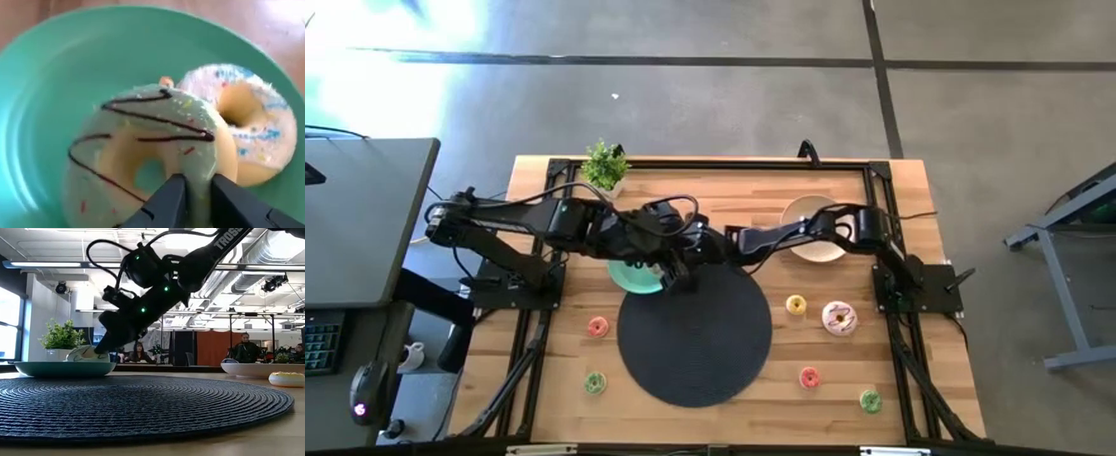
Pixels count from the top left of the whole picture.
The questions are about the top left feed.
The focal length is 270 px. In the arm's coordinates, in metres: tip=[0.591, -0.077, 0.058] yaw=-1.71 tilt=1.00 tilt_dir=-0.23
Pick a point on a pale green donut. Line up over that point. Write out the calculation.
Pale green donut: pixel (141, 166)
Going straight down, the gripper lands at: (201, 184)
Gap right in the image ≈ -0.025 m
Gap up in the image ≈ 0.010 m
Image right, in the arm's axes = (cos(yaw), sin(yaw)) = (cos(-1.71), sin(-1.71)) = (-0.139, -0.990)
Image up, in the arm's axes = (-sin(yaw), cos(yaw)) = (0.990, -0.139)
Move = gap right * image right + gap up * image up = -0.025 * (-0.139, -0.990) + 0.010 * (0.990, -0.139) = (0.013, 0.023) m
New position = tip + move = (0.591, -0.077) + (0.013, 0.023) = (0.604, -0.054) m
Length of the move = sqrt(0.013^2 + 0.023^2) = 0.026 m
Lined up already (within 0.02 m)? 0.026 >= 0.02, so no
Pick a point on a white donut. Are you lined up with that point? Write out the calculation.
White donut: pixel (250, 133)
Going straight down, the gripper lands at: (201, 184)
Gap right in the image ≈ 0.031 m
Gap up in the image ≈ 0.038 m
Image right, in the arm's axes = (cos(yaw), sin(yaw)) = (cos(-1.71), sin(-1.71)) = (-0.139, -0.990)
Image up, in the arm's axes = (-sin(yaw), cos(yaw)) = (0.990, -0.139)
Move = gap right * image right + gap up * image up = 0.031 * (-0.139, -0.990) + 0.038 * (0.990, -0.139) = (0.033, -0.036) m
New position = tip + move = (0.591, -0.077) + (0.033, -0.036) = (0.624, -0.113) m
Length of the move = sqrt(0.033^2 + (-0.036)^2) = 0.049 m
Lined up (within 0.02 m)? 0.049 >= 0.02, so no
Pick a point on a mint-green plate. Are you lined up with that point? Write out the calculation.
Mint-green plate: pixel (27, 96)
Going straight down, the gripper lands at: (201, 184)
Gap right in the image ≈ -0.096 m
Gap up in the image ≈ 0.067 m
Image right, in the arm's axes = (cos(yaw), sin(yaw)) = (cos(-1.71), sin(-1.71)) = (-0.139, -0.990)
Image up, in the arm's axes = (-sin(yaw), cos(yaw)) = (0.990, -0.139)
Move = gap right * image right + gap up * image up = -0.096 * (-0.139, -0.990) + 0.067 * (0.990, -0.139) = (0.080, 0.086) m
New position = tip + move = (0.591, -0.077) + (0.080, 0.086) = (0.671, 0.009) m
Length of the move = sqrt(0.080^2 + 0.086^2) = 0.117 m
Lined up (within 0.02 m)? 0.117 >= 0.02, so no
